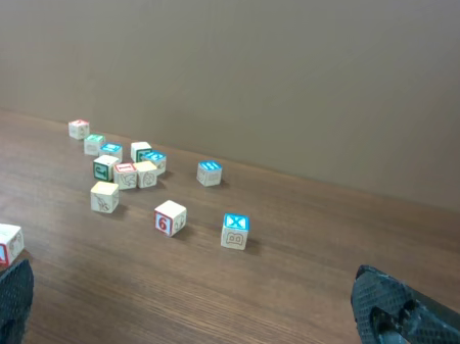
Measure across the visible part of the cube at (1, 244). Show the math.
True size ~ 4.2 cm
Opposite edges: (1, 224), (1, 264)
Size in pixels = 264 - 224 = 40 px
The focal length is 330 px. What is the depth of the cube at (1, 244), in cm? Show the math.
Distance from the camera = focal length * true size / size in pixels = 330 * 4.2 / 40 = 34.6 cm
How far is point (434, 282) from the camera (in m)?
0.387
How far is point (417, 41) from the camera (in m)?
0.486
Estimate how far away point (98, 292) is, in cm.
32.6
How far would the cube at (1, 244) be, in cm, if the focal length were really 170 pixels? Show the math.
Distance from the camera = focal length * true size / size in pixels = 170 * 4.2 / 40 = 17.9 cm
